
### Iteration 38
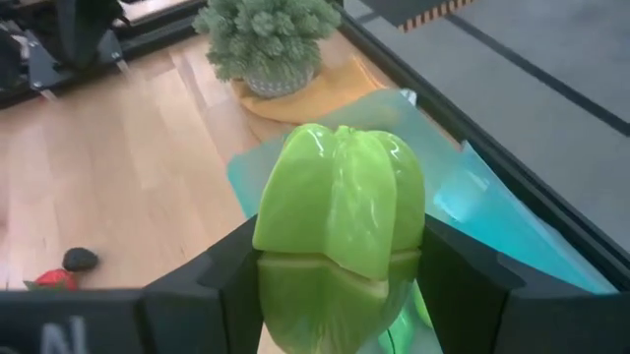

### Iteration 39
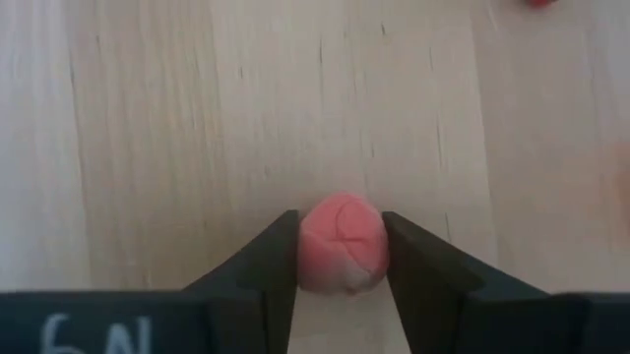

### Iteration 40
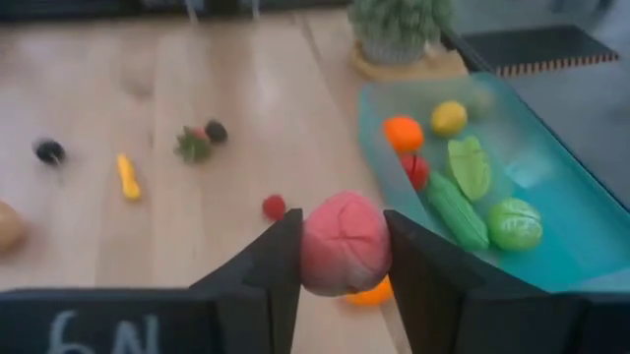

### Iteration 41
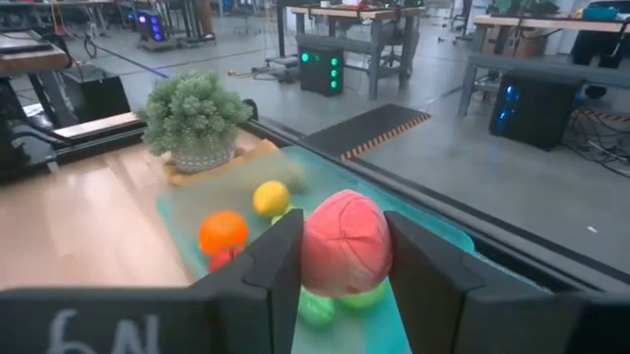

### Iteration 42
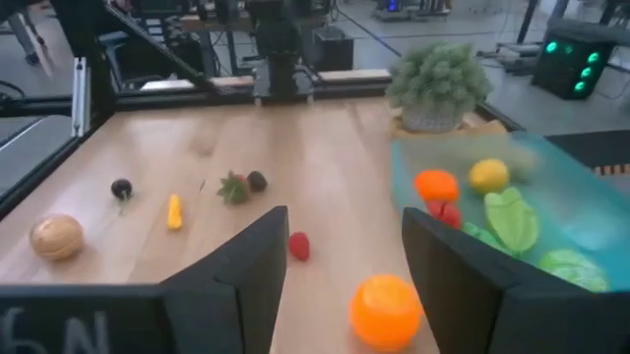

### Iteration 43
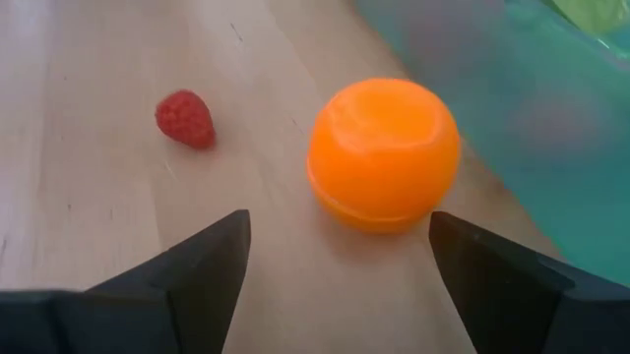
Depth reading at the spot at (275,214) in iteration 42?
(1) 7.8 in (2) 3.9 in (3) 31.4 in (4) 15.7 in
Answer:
2
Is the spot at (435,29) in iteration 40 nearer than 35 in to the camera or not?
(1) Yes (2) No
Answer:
1
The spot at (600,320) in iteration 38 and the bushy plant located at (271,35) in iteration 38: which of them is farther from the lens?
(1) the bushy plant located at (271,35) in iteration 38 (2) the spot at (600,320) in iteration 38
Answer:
1
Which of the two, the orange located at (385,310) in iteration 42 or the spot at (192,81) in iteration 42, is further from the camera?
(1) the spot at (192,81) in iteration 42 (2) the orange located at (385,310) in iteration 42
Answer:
1
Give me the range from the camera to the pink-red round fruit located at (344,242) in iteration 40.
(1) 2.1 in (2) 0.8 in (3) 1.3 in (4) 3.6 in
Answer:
4
